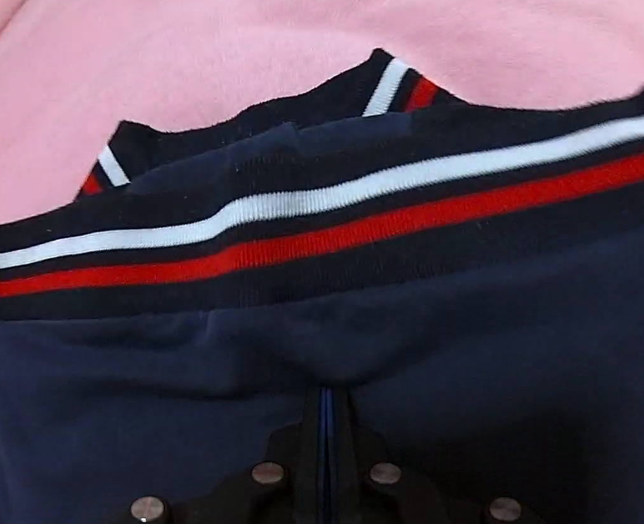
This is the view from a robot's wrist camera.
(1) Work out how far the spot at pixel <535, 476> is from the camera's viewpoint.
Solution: 100 mm
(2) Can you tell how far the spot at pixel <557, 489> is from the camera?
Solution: 97 mm
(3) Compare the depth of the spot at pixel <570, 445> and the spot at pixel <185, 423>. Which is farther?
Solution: The spot at pixel <185, 423>
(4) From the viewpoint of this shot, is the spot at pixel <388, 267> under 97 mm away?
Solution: No
